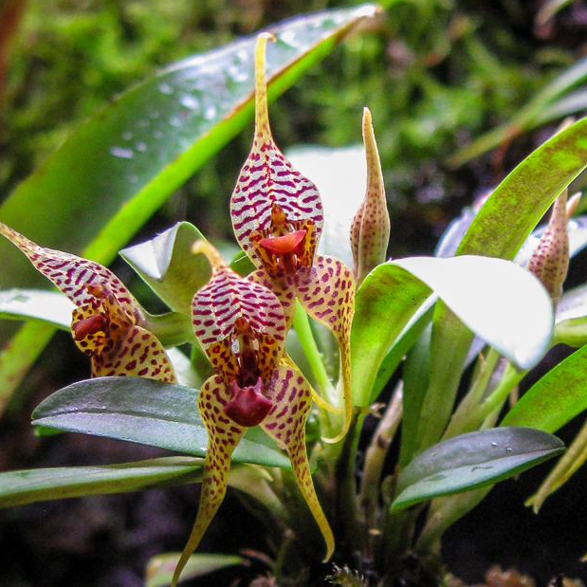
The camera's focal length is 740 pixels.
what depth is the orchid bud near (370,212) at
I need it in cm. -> 7.5 cm
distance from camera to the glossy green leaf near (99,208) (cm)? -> 10.5 cm
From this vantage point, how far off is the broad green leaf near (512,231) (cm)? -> 7.6 cm
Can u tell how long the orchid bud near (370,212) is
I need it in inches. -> 0.7 in
